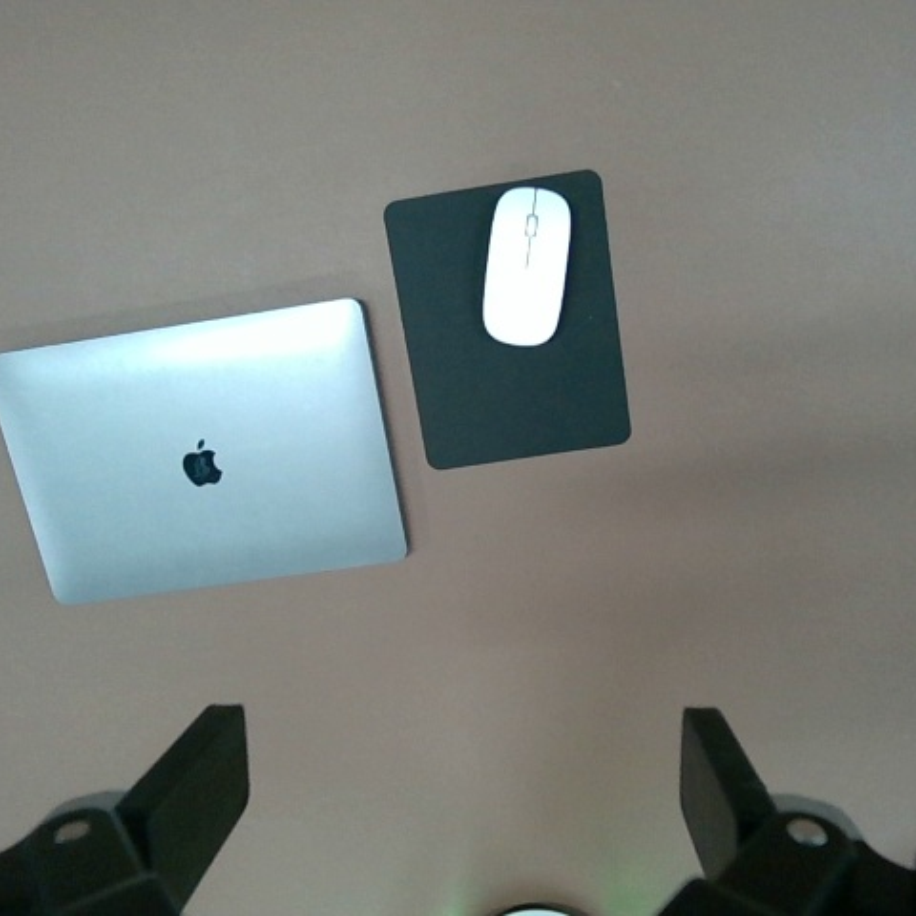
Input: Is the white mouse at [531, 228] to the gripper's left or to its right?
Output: right
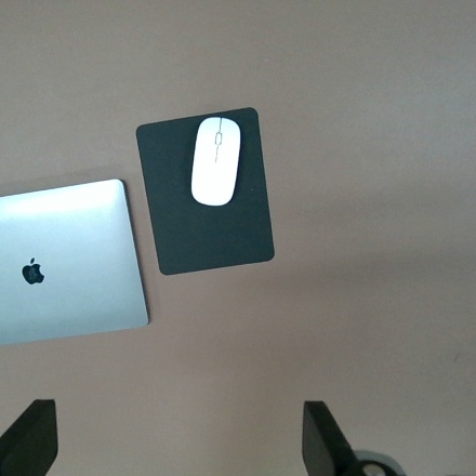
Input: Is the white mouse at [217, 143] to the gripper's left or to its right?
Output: right
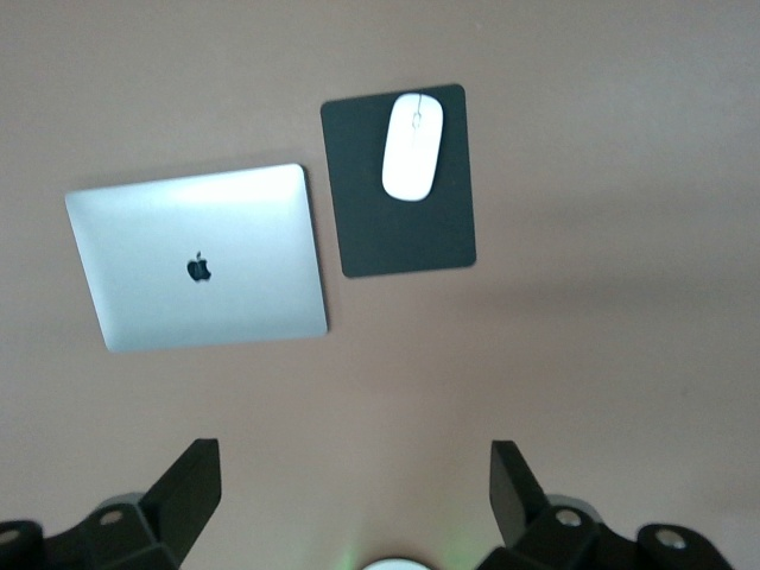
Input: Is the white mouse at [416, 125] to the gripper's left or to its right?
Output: right
